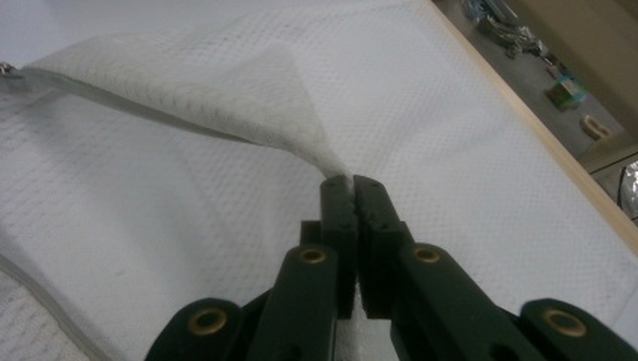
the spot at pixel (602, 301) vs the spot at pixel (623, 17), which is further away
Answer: spot at pixel (623, 17)
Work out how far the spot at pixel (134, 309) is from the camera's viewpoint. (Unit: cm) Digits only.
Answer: 16.7
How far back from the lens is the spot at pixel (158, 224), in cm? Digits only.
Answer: 18.8
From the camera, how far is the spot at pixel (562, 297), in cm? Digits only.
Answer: 27.2
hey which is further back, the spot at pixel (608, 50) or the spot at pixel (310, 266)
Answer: spot at pixel (608, 50)
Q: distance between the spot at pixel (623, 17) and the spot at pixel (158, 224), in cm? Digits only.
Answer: 166.3
